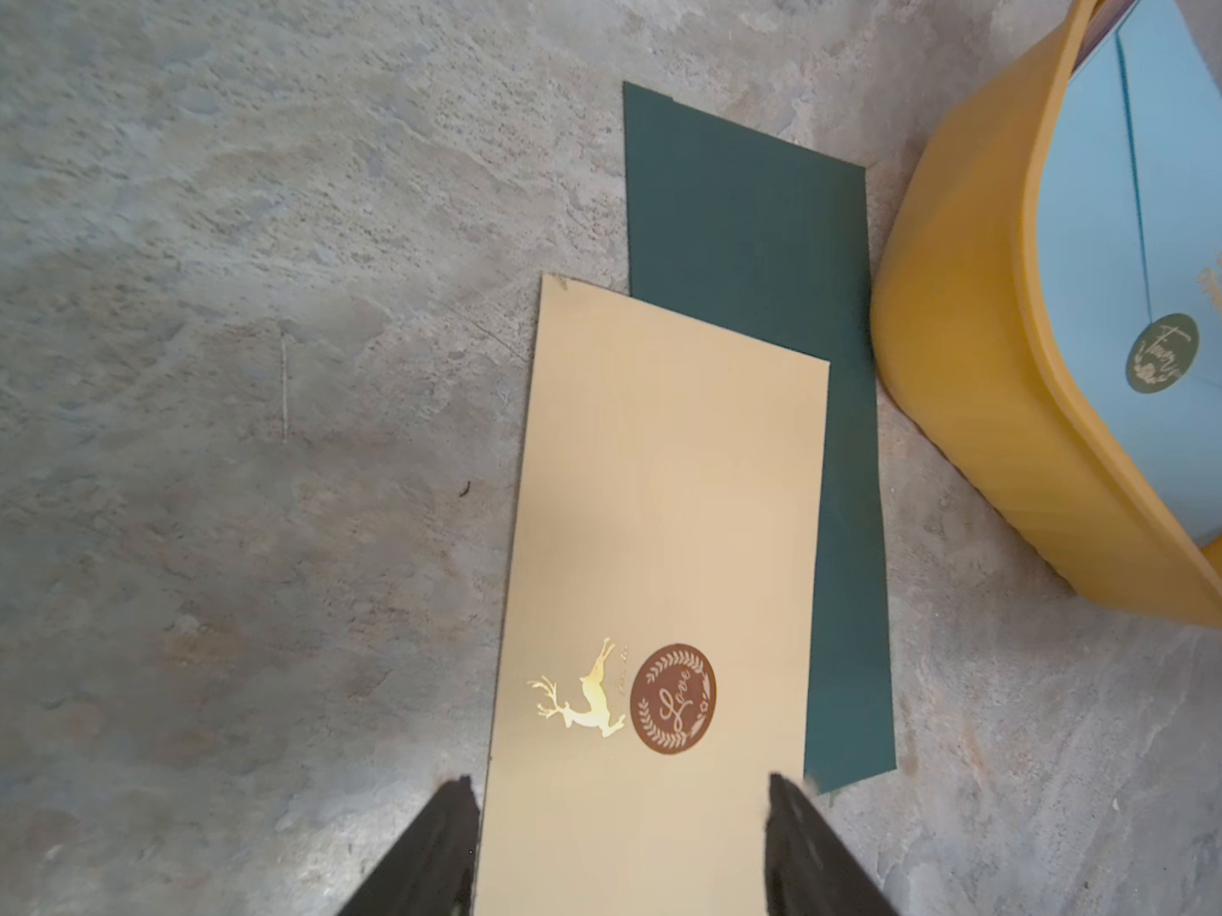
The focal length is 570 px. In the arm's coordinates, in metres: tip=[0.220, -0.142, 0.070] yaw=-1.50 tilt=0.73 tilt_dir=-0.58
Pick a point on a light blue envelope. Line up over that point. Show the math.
Light blue envelope: pixel (1208, 297)
Where the gripper would land: (514, 698)
Error right in the picture ≈ 0.257 m
Error up in the picture ≈ 0.124 m
Picture right, in the arm's axes = (cos(yaw), sin(yaw)) = (cos(-1.50), sin(-1.50)) = (0.071, -0.997)
Picture up, in the arm's axes = (-sin(yaw), cos(yaw)) = (0.997, 0.071)
Move = error right × picture right + error up × picture up = 0.257 × (0.071, -0.997) + 0.124 × (0.997, 0.071) = (0.142, -0.247) m
Goal = tip + move = (0.220, -0.142) + (0.142, -0.247) = (0.362, -0.389) m
Length of the move = √(0.142² + (-0.247)²) = 0.285 m
Already lined up (within 0.02 m)? 0.285 ≥ 0.02, so no
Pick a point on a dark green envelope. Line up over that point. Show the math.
Dark green envelope: pixel (747, 226)
Where the gripper would land: (514, 698)
Error right in the picture ≈ 0.078 m
Error up in the picture ≈ 0.137 m
Picture right, in the arm's axes = (cos(yaw), sin(yaw)) = (cos(-1.50), sin(-1.50)) = (0.071, -0.997)
Picture up, in the arm's axes = (-sin(yaw), cos(yaw)) = (0.997, 0.071)
Move = error right × picture right + error up × picture up = 0.078 × (0.071, -0.997) + 0.137 × (0.997, 0.071) = (0.142, -0.068) m
Goal = tip + move = (0.220, -0.142) + (0.142, -0.068) = (0.362, -0.210) m
Length of the move = √(0.142² + (-0.068)²) = 0.157 m
Already lined up (within 0.02 m)? 0.157 ≥ 0.02, so no
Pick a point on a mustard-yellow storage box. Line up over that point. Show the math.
Mustard-yellow storage box: pixel (959, 340)
Where the gripper would land: (514, 698)
Error right in the picture ≈ 0.134 m
Error up in the picture ≈ 0.097 m
Picture right, in the arm's axes = (cos(yaw), sin(yaw)) = (cos(-1.50), sin(-1.50)) = (0.071, -0.997)
Picture up, in the arm's axes = (-sin(yaw), cos(yaw)) = (0.997, 0.071)
Move = error right × picture right + error up × picture up = 0.134 × (0.071, -0.997) + 0.097 × (0.997, 0.071) = (0.106, -0.127) m
Goal = tip + move = (0.220, -0.142) + (0.106, -0.127) = (0.326, -0.269) m
Length of the move = √(0.106² + (-0.127)²) = 0.165 m
Already lined up (within 0.02 m)? 0.165 ≥ 0.02, so no
